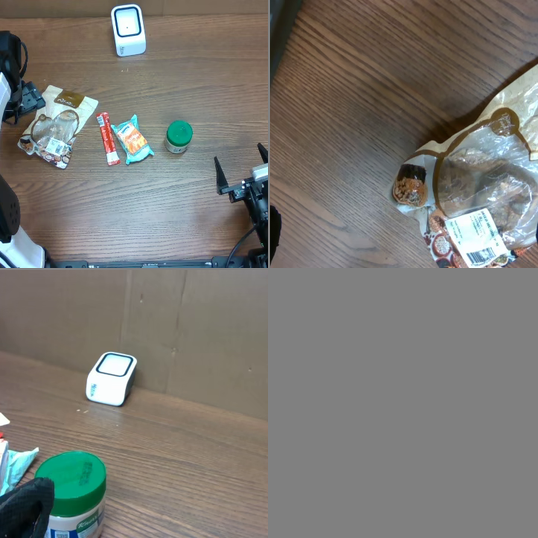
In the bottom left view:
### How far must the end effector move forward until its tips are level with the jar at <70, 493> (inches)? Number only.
3.5

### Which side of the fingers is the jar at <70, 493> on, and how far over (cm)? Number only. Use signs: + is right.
-8.7

